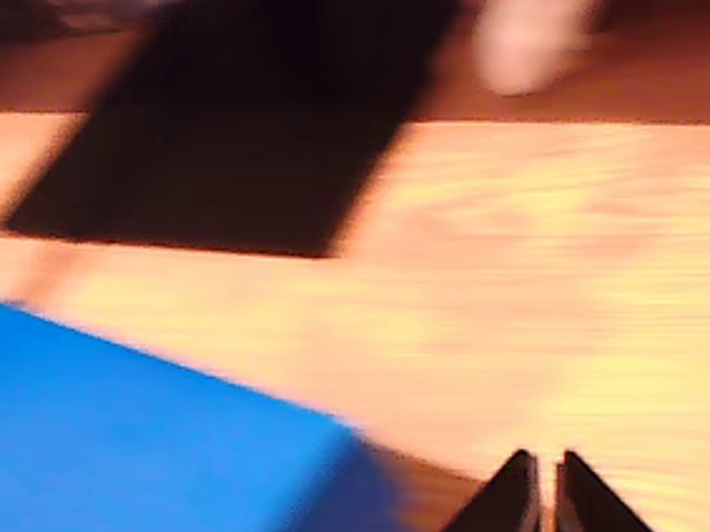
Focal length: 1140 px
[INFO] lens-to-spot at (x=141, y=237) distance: 517 mm.
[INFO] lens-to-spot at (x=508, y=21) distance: 488 mm.
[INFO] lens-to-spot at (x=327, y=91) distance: 544 mm.
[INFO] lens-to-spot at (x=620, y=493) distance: 346 mm.
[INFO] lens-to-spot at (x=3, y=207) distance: 577 mm.
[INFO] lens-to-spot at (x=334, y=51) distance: 565 mm.
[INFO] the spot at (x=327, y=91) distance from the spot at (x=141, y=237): 108 mm.
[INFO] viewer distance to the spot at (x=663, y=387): 367 mm.
